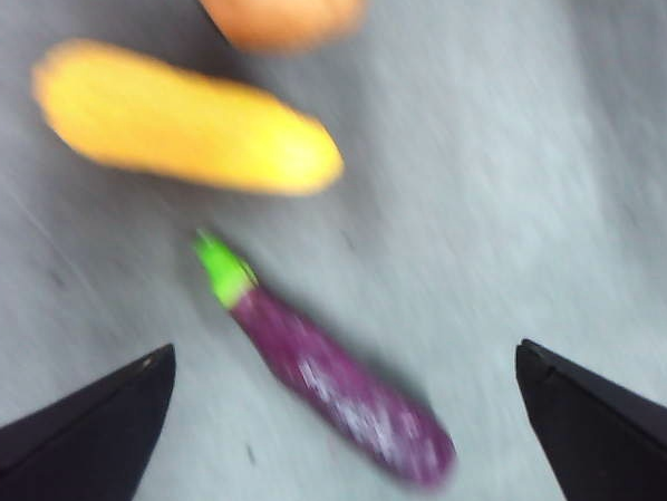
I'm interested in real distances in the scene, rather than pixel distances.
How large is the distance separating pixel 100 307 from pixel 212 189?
0.262 ft

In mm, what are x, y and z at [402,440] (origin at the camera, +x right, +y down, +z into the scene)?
(33, 92, 245)

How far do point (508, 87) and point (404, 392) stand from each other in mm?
210

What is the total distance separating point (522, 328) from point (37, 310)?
270mm

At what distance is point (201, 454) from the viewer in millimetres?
253

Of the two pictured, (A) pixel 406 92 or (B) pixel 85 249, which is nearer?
(B) pixel 85 249

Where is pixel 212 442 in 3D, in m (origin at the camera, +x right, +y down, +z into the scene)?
(-0.061, 0.096, 0.255)

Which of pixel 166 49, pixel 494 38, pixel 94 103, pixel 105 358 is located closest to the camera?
pixel 94 103

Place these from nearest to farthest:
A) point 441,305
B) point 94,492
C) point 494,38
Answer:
point 94,492 → point 441,305 → point 494,38

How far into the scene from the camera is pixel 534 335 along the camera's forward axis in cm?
32.2

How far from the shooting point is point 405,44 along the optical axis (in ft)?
1.040

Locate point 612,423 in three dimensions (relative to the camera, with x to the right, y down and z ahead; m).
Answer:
(0.051, 0.032, 0.092)

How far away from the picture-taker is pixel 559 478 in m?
0.111

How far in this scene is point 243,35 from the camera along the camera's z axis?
25.2 cm

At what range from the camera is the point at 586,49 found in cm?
36.0

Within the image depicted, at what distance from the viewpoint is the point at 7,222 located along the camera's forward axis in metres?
0.240

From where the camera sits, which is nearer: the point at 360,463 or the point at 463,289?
the point at 360,463

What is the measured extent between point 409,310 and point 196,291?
0.398ft

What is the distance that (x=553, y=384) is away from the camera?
0.111 meters

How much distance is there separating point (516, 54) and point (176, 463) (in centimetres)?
32.3

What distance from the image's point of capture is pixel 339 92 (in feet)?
0.983

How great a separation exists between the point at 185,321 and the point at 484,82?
0.783ft
